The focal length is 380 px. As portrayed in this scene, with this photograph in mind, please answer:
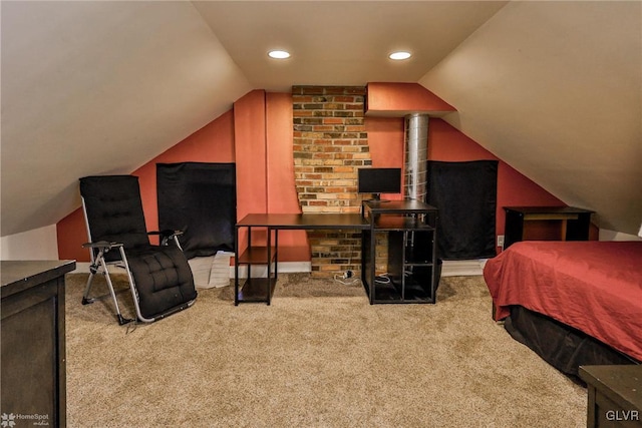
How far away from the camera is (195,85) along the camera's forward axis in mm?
3021

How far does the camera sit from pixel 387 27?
2.39 meters

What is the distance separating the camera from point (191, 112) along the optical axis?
348 centimetres

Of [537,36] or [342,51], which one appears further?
[342,51]

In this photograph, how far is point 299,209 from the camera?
166 inches

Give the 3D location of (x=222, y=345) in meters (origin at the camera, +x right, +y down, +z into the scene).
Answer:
(-0.66, 0.88, 2.54)

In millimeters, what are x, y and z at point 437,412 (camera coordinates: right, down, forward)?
(568, 966, 1840)

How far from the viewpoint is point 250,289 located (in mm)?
3607

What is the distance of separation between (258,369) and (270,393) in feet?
0.86

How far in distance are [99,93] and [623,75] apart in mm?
2907

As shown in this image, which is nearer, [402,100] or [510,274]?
[510,274]

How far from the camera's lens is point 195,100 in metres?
3.29

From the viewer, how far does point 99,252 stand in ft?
9.77

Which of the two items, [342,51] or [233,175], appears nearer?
[342,51]

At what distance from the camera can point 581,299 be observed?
206cm

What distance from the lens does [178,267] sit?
311cm

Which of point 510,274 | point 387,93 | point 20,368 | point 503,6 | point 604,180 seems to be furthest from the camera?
point 387,93

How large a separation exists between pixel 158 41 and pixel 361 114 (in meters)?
2.30

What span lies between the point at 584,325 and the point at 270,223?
2291 mm

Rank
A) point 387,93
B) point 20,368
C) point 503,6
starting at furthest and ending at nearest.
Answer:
point 387,93 → point 503,6 → point 20,368

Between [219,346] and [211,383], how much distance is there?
441mm

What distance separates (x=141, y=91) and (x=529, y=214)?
368cm

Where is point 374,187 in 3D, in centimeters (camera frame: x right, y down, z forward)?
(55, -27, 388)
